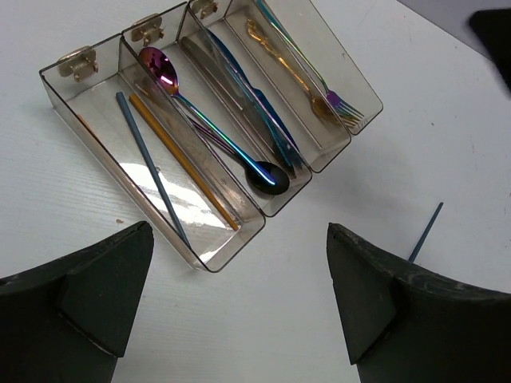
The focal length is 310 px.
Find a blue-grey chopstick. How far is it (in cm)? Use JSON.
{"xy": [123, 104], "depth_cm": 33.1}
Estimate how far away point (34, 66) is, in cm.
30.8
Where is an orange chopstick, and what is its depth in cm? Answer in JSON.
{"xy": [165, 139], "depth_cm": 34.5}
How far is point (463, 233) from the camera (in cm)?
52.8
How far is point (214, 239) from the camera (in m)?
0.35
